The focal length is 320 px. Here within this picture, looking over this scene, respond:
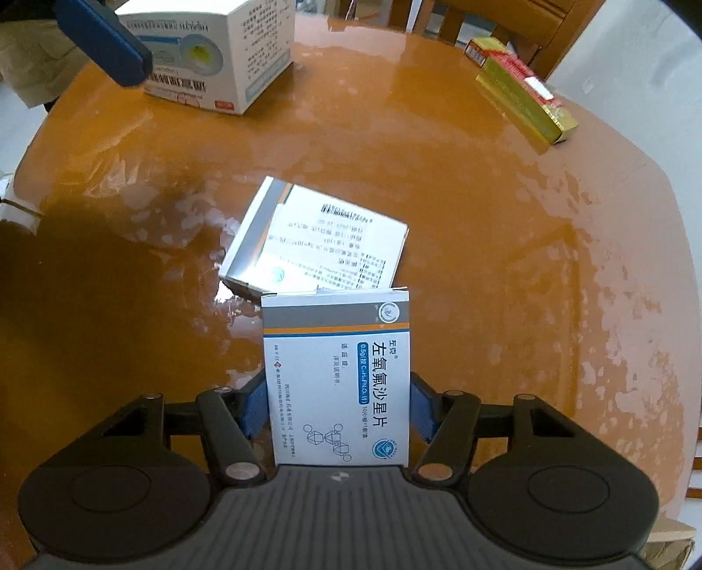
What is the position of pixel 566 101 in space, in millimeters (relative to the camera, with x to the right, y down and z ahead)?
(266, -234, 258)

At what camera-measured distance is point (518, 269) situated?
0.638 feet

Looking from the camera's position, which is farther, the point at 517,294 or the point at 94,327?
the point at 517,294

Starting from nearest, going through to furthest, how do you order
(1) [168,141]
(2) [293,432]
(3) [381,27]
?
(2) [293,432] < (1) [168,141] < (3) [381,27]

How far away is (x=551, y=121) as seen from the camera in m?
0.21

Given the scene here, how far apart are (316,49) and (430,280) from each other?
0.732ft

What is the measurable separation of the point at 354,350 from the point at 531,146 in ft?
0.81

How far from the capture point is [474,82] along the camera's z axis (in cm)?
23.5

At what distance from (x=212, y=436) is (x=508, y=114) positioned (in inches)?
12.37

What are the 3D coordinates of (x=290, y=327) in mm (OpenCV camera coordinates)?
(-18, 10, 121)

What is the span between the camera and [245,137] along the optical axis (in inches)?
7.66

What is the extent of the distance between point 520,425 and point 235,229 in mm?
168

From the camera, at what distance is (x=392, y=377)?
12.1 cm

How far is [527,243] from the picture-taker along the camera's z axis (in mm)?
200

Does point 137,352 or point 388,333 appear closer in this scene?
point 388,333

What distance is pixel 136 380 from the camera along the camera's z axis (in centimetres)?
15.5

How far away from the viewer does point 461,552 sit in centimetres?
3.6

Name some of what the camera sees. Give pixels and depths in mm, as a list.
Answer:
- white-and-blue tablet box (338, 382): 121 mm
- counter (483, 263): 192 mm
- large white carton (211, 57): 149 mm
